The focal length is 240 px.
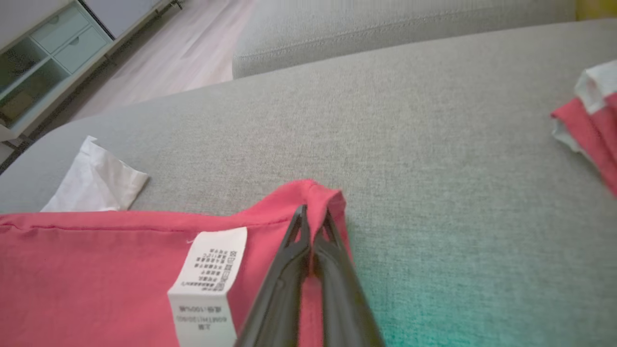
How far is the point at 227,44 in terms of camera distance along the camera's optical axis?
4.593ft

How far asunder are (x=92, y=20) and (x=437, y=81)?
2.482m

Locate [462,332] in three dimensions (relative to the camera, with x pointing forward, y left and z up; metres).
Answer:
(0.092, -0.061, -0.056)

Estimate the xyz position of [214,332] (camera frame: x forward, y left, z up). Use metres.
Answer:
(0.093, 0.038, -0.056)

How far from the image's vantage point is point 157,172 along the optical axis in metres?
0.208

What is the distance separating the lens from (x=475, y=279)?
100 millimetres

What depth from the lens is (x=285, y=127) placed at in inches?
7.58

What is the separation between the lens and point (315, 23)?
373mm

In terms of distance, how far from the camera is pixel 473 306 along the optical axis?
9.5cm

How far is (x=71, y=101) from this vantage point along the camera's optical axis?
1.761m

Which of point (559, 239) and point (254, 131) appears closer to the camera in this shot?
point (559, 239)

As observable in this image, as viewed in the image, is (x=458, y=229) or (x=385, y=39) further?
(x=385, y=39)

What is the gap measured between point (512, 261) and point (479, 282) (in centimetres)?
1.7

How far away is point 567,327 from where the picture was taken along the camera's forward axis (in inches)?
3.29

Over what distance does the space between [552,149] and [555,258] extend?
0.204 feet

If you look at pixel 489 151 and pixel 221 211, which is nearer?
pixel 489 151

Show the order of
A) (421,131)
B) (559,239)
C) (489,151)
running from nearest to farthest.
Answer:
(559,239) → (489,151) → (421,131)

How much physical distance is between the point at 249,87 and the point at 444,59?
0.192 meters

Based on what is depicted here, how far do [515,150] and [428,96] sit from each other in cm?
6.9

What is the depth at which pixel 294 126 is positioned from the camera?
190mm

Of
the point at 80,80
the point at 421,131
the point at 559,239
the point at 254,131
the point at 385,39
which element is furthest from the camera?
the point at 80,80

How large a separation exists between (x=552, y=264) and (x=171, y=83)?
166.6 centimetres

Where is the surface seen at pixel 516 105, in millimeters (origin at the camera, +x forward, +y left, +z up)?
(144, -130, 55)
